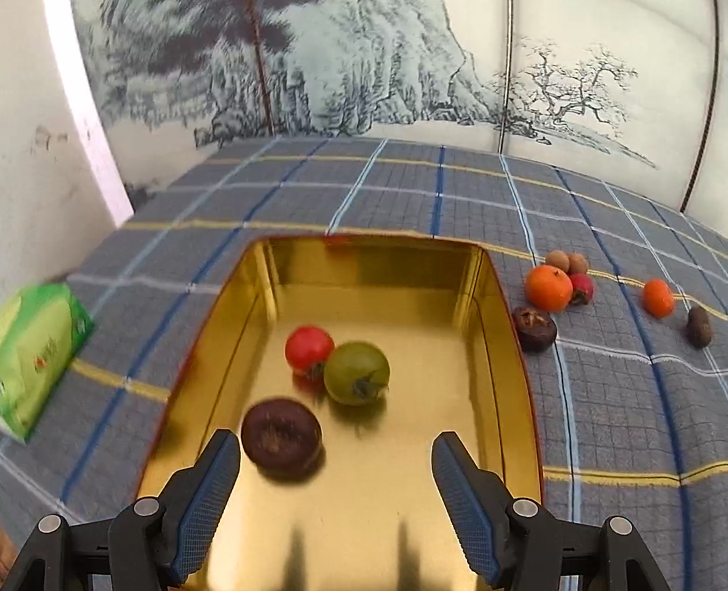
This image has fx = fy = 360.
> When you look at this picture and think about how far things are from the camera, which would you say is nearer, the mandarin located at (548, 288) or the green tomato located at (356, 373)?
The green tomato
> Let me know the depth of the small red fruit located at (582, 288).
10.4 inches
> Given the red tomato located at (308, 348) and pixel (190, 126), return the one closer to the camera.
The red tomato located at (308, 348)
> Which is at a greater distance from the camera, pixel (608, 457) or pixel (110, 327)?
Pixel (110, 327)
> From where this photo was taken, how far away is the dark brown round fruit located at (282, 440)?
6.4 inches
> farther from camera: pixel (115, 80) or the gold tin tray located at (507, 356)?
Pixel (115, 80)
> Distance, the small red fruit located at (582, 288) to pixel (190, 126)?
33.3 inches
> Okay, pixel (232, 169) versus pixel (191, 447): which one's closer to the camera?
Pixel (191, 447)
